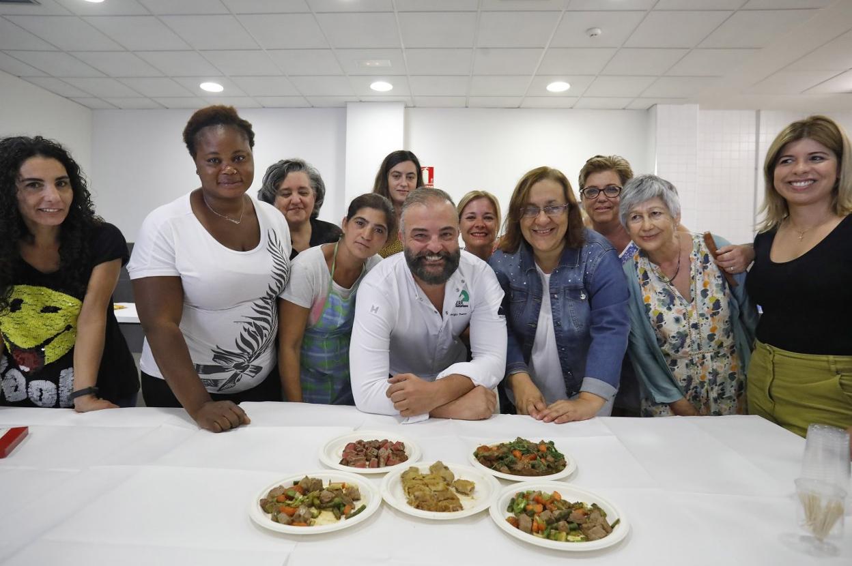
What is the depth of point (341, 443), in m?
1.348
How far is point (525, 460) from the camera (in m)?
1.263
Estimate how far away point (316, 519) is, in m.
1.047
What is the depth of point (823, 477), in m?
0.964
